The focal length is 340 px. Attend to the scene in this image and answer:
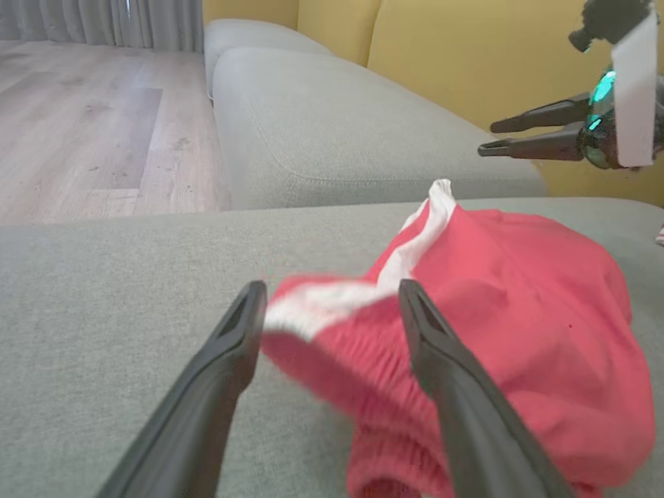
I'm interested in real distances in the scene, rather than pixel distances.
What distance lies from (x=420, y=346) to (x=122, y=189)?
1136 mm

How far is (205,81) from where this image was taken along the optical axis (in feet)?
6.91

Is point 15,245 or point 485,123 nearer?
point 15,245

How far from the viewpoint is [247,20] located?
213.7 cm

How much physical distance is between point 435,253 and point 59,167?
1.26 meters

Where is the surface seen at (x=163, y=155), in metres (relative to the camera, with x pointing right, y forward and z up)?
(-0.599, 1.207, 0.331)

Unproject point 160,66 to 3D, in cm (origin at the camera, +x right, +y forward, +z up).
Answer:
(-118.3, 233.7, 126.1)

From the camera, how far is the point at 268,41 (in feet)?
4.77

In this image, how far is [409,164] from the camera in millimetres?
546

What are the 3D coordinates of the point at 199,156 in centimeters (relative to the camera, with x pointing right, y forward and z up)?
(-48.1, 123.7, 33.5)

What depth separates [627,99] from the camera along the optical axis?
213 millimetres

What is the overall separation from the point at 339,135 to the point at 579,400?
0.51m

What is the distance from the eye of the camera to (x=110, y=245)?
0.814ft

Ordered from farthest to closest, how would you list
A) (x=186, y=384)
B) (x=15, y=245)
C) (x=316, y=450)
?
1. (x=15, y=245)
2. (x=316, y=450)
3. (x=186, y=384)

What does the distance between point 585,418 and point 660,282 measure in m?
0.26

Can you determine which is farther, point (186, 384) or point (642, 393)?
point (642, 393)

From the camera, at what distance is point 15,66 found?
6.195 feet

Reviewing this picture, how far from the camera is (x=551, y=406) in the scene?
13.4 centimetres

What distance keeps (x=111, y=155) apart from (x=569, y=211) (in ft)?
4.32

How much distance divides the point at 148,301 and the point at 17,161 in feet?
4.13

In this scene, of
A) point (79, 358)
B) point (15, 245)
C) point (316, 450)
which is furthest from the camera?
point (15, 245)

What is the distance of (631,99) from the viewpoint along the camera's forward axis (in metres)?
0.21

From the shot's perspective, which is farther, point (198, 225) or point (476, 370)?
point (198, 225)
